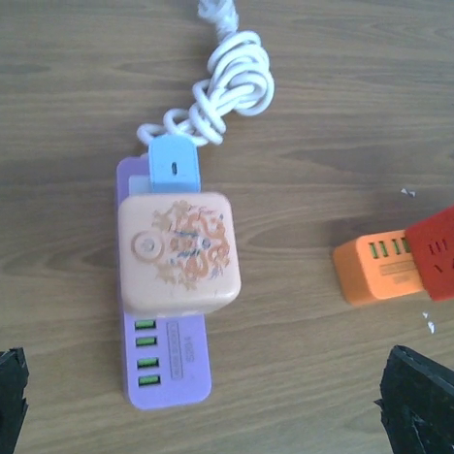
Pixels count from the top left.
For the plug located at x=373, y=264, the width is 5.5 centimetres.
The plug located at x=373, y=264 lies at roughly 27.9 centimetres from the camera.
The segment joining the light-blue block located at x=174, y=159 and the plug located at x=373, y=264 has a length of 16.9 centimetres.
